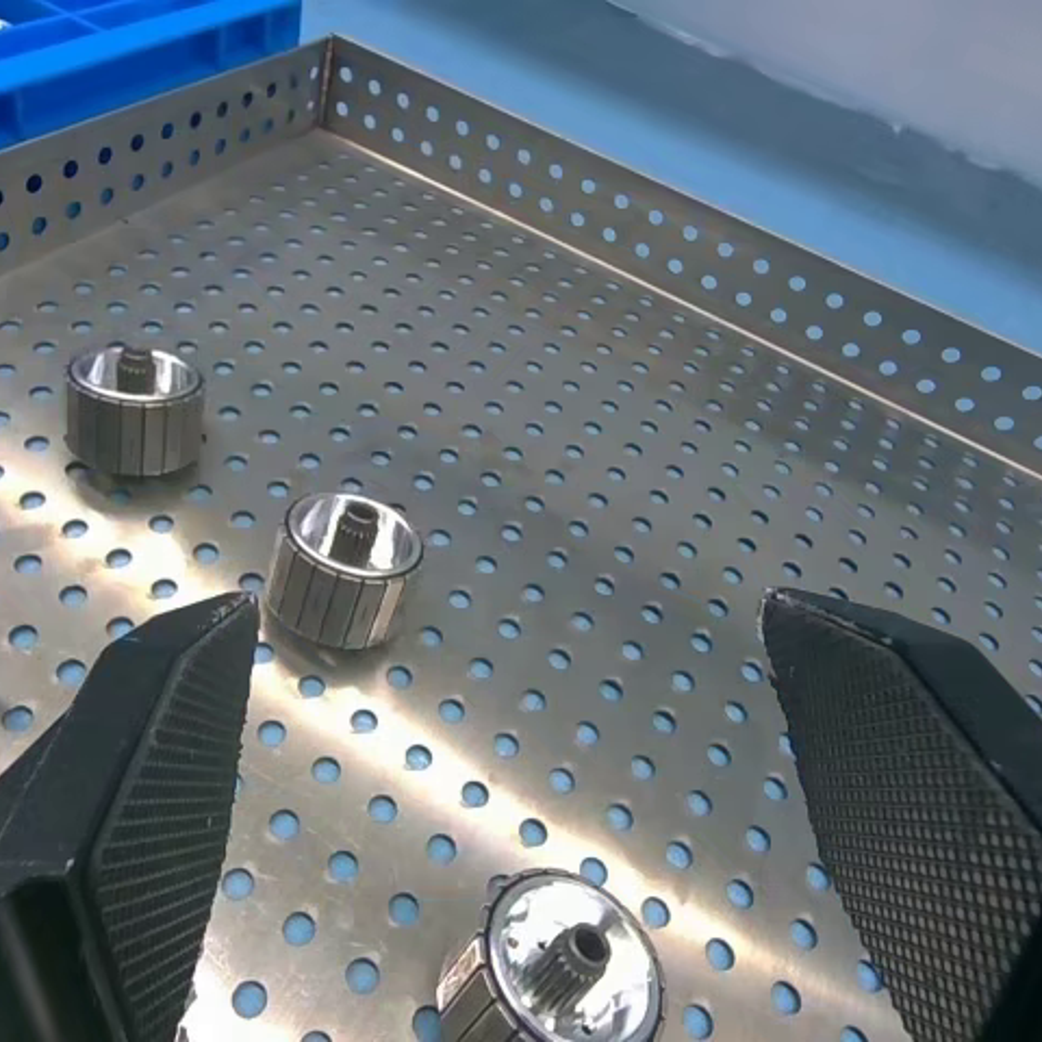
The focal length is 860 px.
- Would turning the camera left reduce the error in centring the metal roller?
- yes
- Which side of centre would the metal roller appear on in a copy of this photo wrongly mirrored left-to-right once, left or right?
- right
